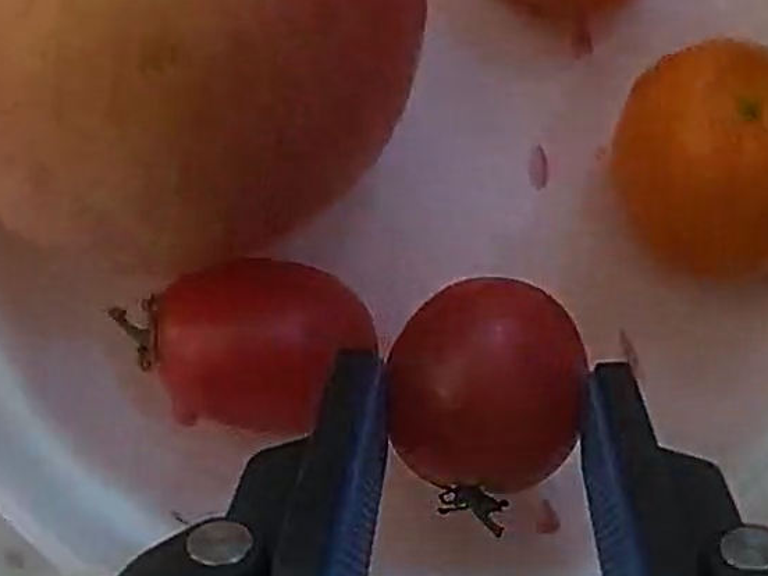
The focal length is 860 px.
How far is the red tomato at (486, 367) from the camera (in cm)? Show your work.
True size ≈ 3.1 cm
Endpoints: (472, 485), (497, 278)
Apparent size = √((497 − 472)² + (485 − 278)²) = 209 px
Depth = focal length × true size / apparent size = 860 × 3.1 / 209 = 12.8 cm
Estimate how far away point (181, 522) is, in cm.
12.0
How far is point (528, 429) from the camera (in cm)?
11.8
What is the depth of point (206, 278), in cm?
12.6
